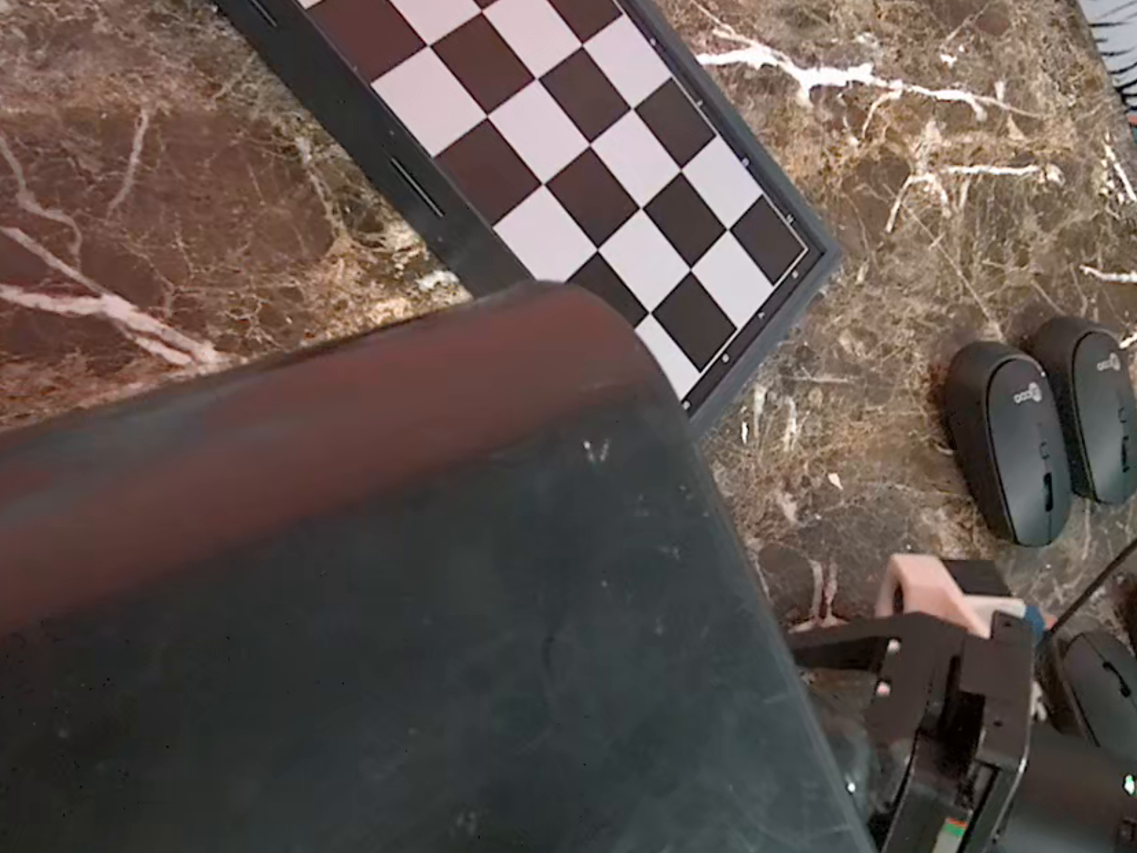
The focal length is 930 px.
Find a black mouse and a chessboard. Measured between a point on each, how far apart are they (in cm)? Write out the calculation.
Black mouse: pixel (1000, 396), depth ≈ 42.7 cm
Chessboard: pixel (523, 92), depth ≈ 32.3 cm
Gap across the image ≈ 21.9 cm
Depth gap = 42.7 − 32.3 = 10.4 cm
Distance = √(gap across the image² + depth gap²) = √(21.9² + 10.4²) = 24.2 cm
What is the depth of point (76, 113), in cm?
28.2
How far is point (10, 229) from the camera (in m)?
0.267
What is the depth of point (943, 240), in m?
0.480
